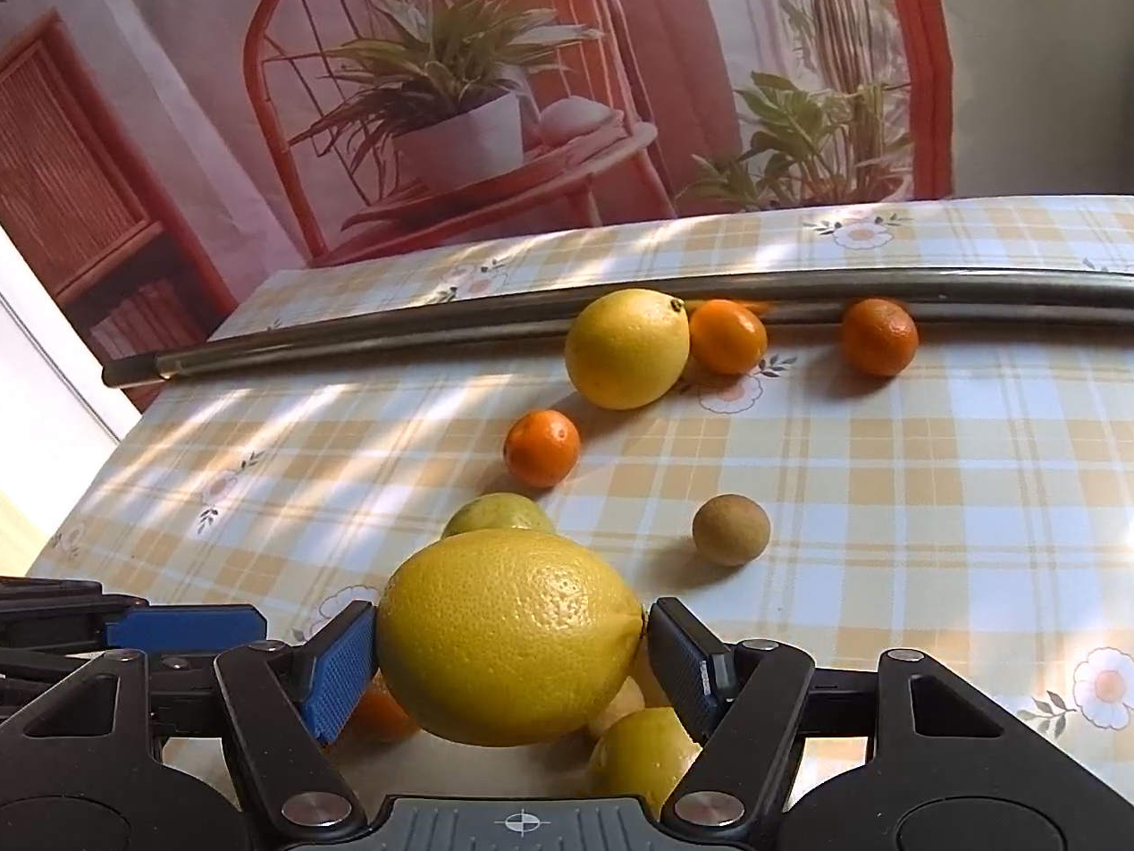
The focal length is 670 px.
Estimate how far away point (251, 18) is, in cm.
52.6
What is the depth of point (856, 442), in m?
0.260
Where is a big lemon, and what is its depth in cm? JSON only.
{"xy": [508, 636], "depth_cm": 11.8}
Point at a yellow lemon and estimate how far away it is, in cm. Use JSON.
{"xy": [646, 749], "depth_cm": 16.2}
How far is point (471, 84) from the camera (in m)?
0.625
